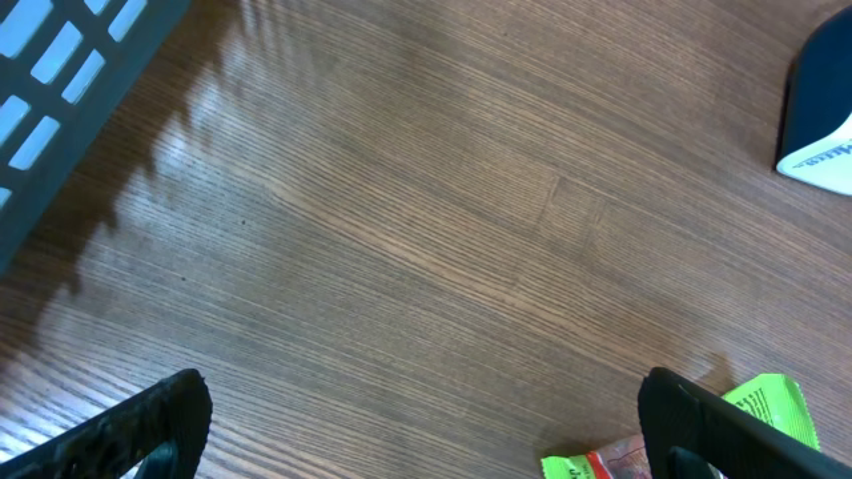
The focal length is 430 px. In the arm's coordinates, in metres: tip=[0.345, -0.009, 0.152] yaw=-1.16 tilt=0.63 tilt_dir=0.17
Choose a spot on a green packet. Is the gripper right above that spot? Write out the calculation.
Green packet: at (770, 398)
Where the gripper would land: (377, 338)
Error right in the image ≈ 0.264 m
Error up in the image ≈ -0.041 m
Image right, in the arm's axes = (cos(yaw), sin(yaw)) = (cos(-1.16), sin(-1.16)) = (0.399, -0.917)
Image up, in the arm's axes = (-sin(yaw), cos(yaw)) = (0.917, 0.399)
Move = error right · image right + error up · image up = 0.264 · (0.399, -0.917) + (-0.041) · (0.917, 0.399) = (0.068, -0.258) m
New position = tip + move = (0.345, -0.009) + (0.068, -0.258) = (0.413, -0.267) m
Length of the move = √(0.068² + (-0.258)²) = 0.267 m
Lined up (within 0.02 m)? 0.267 ≥ 0.02, so no
